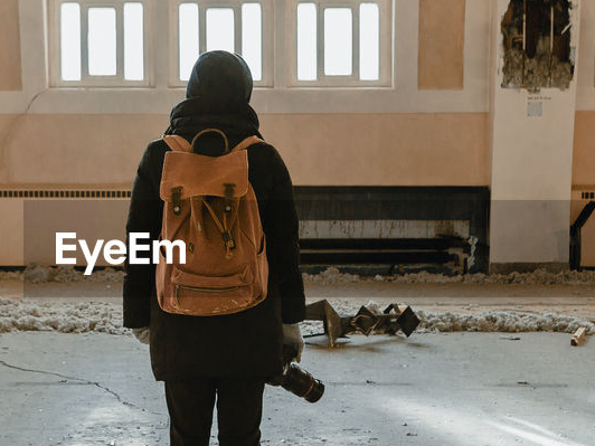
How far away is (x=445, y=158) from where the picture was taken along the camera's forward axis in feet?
34.1

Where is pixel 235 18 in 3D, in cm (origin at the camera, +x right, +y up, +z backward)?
(-68, 220, -1045)

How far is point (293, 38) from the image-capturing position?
1047cm

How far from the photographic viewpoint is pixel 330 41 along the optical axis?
34.7ft

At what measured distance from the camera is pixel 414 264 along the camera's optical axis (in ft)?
34.5

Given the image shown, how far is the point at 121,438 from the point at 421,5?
23.9ft

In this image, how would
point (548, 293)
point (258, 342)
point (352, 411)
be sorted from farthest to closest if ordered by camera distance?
point (548, 293)
point (352, 411)
point (258, 342)

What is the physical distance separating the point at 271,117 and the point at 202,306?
783 centimetres

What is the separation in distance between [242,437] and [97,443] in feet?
4.88

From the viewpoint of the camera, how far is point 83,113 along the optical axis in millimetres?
10109

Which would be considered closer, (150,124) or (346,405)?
(346,405)

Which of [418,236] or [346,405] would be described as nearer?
[346,405]

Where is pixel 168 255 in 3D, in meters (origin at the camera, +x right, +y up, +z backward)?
(-0.34, -0.09, -2.55)

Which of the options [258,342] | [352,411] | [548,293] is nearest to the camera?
[258,342]

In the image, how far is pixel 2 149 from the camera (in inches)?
398

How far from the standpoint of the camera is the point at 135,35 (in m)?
10.4

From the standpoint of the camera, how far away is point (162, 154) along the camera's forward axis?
2.66 m

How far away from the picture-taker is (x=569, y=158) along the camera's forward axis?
10317 millimetres

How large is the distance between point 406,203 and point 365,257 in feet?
2.37

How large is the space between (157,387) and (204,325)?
8.22 feet

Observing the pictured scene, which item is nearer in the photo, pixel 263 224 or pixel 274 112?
pixel 263 224

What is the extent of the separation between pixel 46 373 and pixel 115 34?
5855 millimetres

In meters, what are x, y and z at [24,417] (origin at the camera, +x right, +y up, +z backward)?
(-1.25, -0.89, -4.33)
